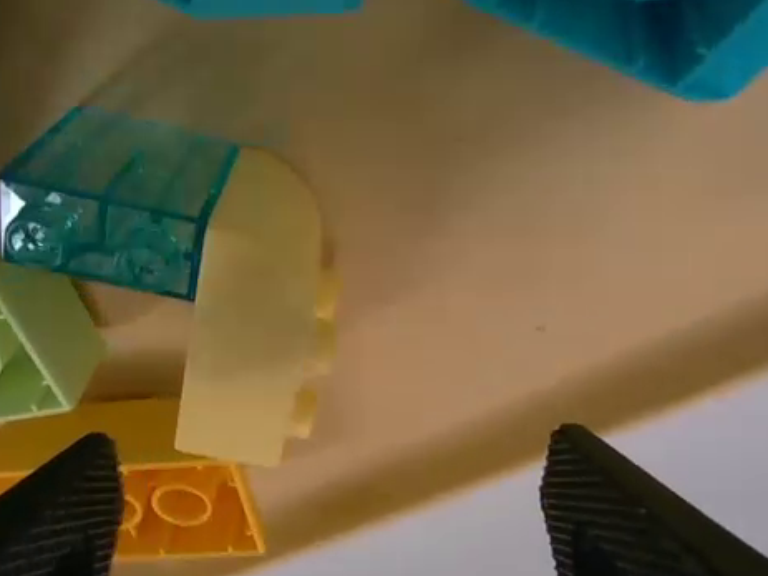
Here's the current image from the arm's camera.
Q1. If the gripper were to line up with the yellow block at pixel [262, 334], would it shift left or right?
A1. Left.

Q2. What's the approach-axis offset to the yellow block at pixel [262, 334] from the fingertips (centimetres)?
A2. Approximately 1.6 cm.

